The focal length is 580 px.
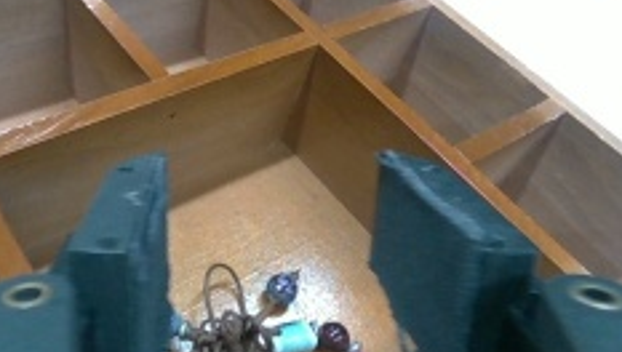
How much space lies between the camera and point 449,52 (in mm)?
244

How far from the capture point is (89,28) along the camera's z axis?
184 millimetres

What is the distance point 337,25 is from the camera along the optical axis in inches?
8.45

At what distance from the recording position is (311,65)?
20.8 cm

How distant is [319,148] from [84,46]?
94 millimetres

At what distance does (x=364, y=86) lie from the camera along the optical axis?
7.72 inches

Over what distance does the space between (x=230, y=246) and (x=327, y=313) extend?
0.129 feet

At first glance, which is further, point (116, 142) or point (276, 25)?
point (276, 25)

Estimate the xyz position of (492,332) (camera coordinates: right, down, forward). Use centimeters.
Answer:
(2.2, 2.0, 7.7)

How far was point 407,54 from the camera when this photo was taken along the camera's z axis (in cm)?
25.0

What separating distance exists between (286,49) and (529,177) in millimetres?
108

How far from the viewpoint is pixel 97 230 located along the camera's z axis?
7.3 centimetres

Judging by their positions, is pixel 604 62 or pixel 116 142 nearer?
pixel 116 142

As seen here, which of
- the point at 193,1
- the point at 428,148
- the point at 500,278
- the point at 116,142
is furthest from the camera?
the point at 193,1

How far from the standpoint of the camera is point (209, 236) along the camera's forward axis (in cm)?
19.9

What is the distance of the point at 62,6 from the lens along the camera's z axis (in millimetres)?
192

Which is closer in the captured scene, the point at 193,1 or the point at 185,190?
the point at 185,190

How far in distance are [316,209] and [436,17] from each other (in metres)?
0.091

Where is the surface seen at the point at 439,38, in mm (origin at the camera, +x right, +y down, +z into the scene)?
(50, -55, 245)

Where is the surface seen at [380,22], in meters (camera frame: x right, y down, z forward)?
(0.025, -0.057, 0.224)

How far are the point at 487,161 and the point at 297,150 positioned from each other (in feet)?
0.235

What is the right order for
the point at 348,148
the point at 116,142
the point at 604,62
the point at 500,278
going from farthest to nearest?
the point at 604,62
the point at 348,148
the point at 116,142
the point at 500,278

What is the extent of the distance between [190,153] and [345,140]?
0.183ft
